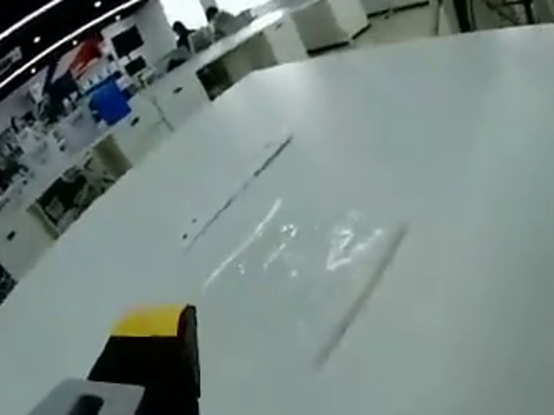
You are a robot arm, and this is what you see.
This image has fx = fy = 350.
- How far is the thin strip @ column 234, row 187 located from the spot at pixel column 157, row 44? A rough figure will do.
- 6.55 metres
- Estimate how far from the lens the thin strip @ column 234, row 187 is. A rough figure will do.
- 0.60 metres
- What distance is the white table @ column 498, row 177 from the camera at? A rough figure will do.
- 0.32 metres
- Guess how far the spot at pixel column 157, row 44 is from the lens. A rough figure will do.
- 5.99 metres
- I'd like to know which is nearer the camera: the spot at pixel column 382, row 42 or the spot at pixel column 222, row 355.
- the spot at pixel column 222, row 355
- Which is nearer in depth, the spot at pixel column 416, row 182 or the spot at pixel column 471, row 65?
- the spot at pixel column 416, row 182
